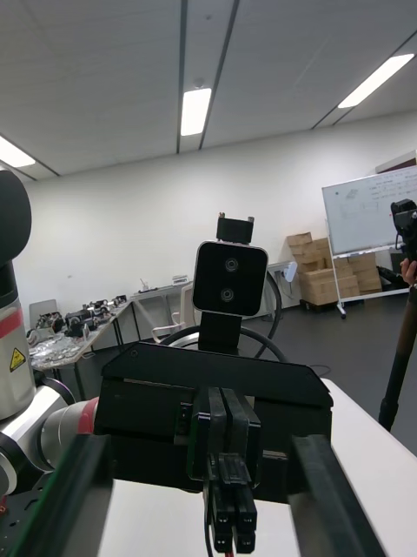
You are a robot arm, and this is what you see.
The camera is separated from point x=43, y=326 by 315 cm.
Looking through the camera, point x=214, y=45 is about 274 cm away.
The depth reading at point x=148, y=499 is 72 cm.
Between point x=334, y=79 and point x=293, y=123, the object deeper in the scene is point x=293, y=123.
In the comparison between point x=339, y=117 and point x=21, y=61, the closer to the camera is point x=21, y=61.
